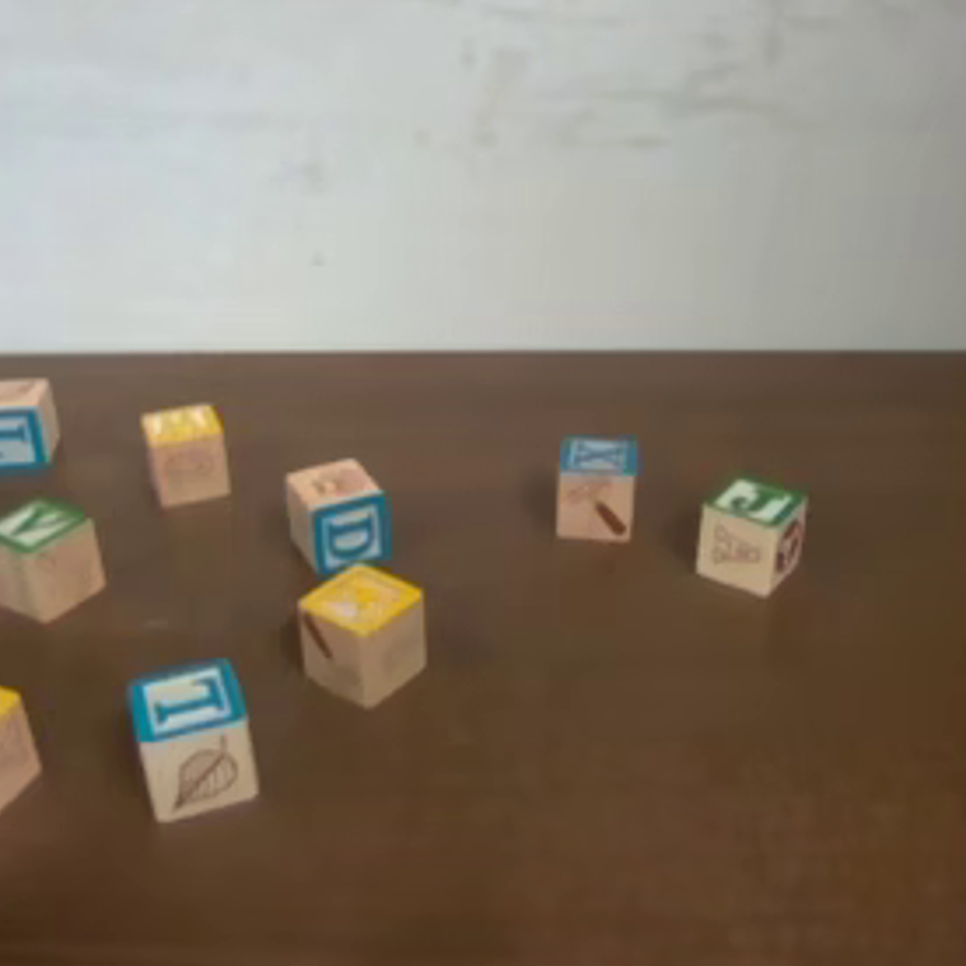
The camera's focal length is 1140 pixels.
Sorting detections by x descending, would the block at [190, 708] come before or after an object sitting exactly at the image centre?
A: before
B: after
B
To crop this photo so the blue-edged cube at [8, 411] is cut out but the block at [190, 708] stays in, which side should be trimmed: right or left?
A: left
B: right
A
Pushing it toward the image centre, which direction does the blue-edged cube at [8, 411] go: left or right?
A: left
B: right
B
